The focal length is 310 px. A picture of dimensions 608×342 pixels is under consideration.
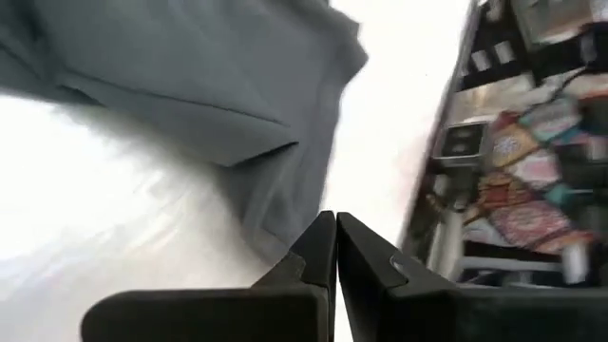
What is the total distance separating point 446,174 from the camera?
0.309 meters

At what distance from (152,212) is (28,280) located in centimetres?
5.1

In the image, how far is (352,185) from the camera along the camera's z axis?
0.251 m

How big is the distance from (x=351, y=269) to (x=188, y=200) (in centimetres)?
11.0

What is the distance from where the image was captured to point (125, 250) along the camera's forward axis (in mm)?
141

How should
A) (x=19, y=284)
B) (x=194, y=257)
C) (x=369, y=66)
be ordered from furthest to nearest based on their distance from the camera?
(x=369, y=66), (x=194, y=257), (x=19, y=284)

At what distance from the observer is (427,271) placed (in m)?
0.065

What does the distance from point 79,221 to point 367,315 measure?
4.96 inches

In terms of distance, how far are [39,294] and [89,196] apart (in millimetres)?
41

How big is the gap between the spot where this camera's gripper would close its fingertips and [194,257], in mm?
90

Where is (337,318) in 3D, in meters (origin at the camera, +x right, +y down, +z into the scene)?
(0.023, 0.109, 0.232)

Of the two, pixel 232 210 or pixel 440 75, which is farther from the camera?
pixel 440 75

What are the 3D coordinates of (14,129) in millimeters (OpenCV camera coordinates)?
(-113, -17, 118)

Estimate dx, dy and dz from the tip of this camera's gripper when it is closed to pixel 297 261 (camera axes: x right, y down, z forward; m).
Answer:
(-0.012, 0.001, -0.040)

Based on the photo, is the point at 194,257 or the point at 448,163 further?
the point at 448,163

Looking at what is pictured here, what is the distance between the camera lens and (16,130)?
118mm

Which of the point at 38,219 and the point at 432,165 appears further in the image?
the point at 432,165

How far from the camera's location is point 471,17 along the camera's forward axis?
1.443 ft

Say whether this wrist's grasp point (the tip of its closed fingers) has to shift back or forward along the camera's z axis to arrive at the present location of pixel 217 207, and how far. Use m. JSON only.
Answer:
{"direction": "forward", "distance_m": 0.064}

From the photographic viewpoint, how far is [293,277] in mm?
62

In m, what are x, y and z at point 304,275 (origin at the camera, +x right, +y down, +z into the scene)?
(0.000, 0.021, 0.063)

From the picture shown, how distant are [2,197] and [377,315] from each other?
14.0 cm

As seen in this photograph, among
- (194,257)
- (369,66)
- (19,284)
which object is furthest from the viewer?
(369,66)

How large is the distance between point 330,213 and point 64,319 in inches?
4.61

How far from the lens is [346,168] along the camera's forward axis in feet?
0.810

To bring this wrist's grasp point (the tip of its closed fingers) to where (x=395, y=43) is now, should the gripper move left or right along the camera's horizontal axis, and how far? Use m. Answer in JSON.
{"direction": "right", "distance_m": 0.076}

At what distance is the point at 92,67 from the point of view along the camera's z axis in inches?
5.07
